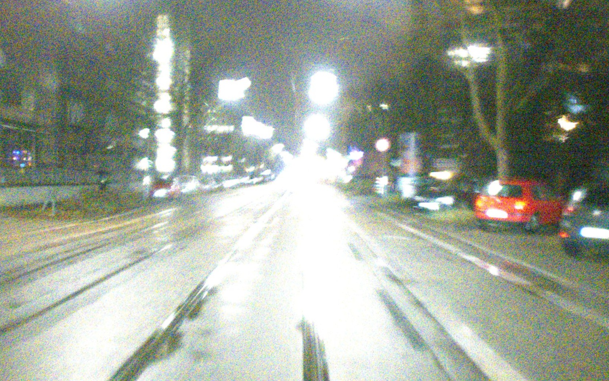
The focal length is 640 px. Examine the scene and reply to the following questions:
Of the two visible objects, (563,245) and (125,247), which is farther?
(125,247)

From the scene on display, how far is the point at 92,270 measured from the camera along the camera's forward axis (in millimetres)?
10457

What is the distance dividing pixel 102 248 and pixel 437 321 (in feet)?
30.0

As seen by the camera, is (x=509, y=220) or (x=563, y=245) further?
(x=509, y=220)

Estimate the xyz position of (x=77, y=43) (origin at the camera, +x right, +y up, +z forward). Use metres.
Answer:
(-22.27, 13.75, 63.05)

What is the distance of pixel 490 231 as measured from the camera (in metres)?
18.3

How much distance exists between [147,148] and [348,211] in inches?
484

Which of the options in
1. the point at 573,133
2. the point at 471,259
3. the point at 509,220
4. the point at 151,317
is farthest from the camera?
the point at 573,133

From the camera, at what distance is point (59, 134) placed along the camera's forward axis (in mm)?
49381

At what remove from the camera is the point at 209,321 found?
6881 mm

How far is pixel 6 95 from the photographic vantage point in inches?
1767

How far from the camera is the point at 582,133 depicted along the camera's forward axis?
27.7 metres

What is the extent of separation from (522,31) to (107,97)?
772 inches

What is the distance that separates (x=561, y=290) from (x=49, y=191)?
30.4m

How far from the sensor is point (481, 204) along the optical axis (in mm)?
18764

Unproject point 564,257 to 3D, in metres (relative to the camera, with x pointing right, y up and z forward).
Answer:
(4.94, -1.21, 12.17)

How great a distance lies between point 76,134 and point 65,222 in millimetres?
43029

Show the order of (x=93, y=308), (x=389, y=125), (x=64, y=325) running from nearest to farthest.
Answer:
(x=64, y=325)
(x=93, y=308)
(x=389, y=125)

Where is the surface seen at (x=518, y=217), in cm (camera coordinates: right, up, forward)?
(600, -73, 1797)

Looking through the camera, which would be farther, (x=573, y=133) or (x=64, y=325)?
(x=573, y=133)

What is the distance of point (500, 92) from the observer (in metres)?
23.5

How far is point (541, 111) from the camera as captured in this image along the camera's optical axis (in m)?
27.8

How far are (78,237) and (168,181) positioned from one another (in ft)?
83.4
